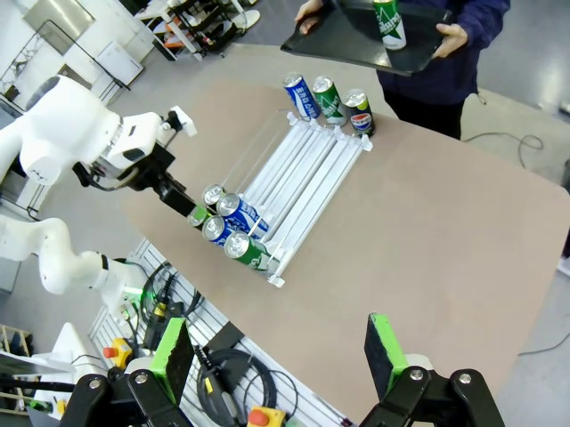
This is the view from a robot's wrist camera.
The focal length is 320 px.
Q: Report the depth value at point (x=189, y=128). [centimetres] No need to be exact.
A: about 47 cm
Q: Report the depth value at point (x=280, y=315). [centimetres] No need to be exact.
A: about 64 cm
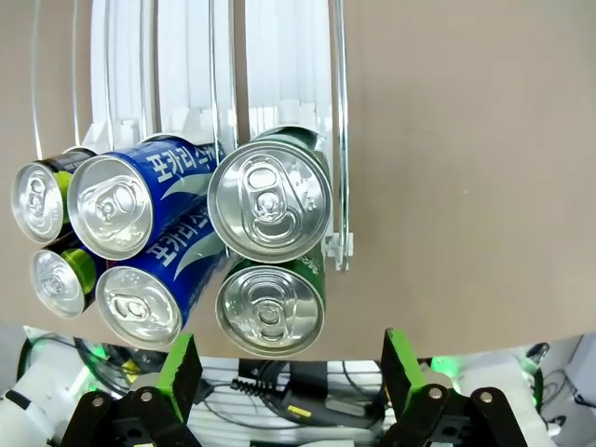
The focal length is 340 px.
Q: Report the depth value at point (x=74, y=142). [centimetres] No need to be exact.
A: about 27 cm
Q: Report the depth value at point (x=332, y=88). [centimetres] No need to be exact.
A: about 25 cm
